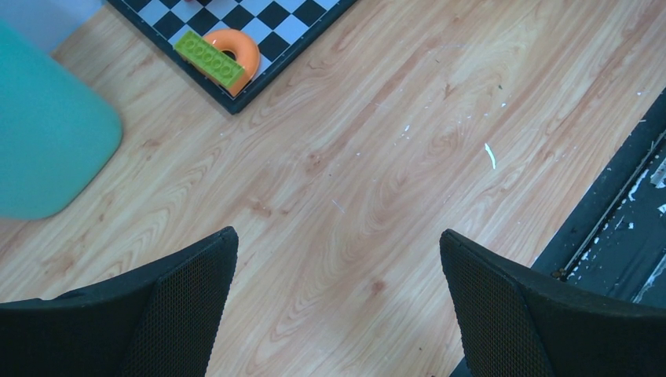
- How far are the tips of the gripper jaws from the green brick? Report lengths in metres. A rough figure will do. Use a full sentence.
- The gap from the gripper tips to the green brick is around 0.36 m.
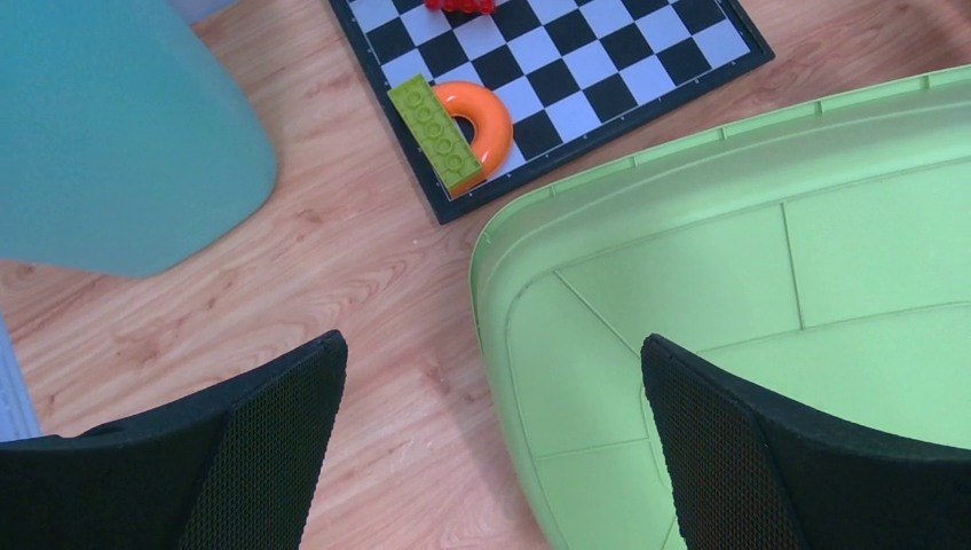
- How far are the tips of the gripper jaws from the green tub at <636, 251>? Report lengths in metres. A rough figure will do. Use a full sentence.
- The gap from the gripper tips to the green tub is around 0.09 m.
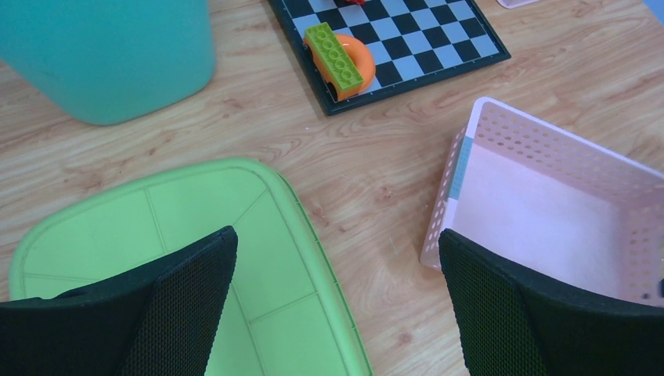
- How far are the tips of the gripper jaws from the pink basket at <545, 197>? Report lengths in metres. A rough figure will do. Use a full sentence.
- The gap from the gripper tips to the pink basket at <545, 197> is around 0.43 m.
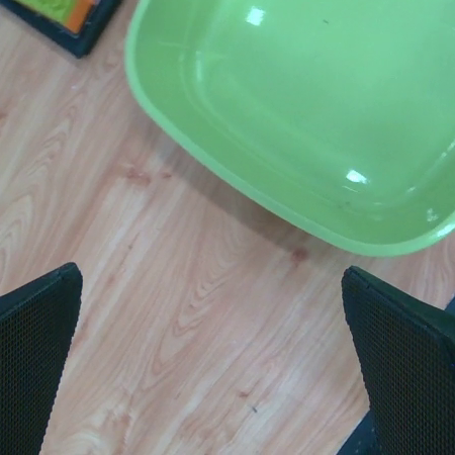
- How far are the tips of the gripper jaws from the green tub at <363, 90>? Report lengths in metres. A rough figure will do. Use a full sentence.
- The gap from the gripper tips to the green tub is around 0.27 m.
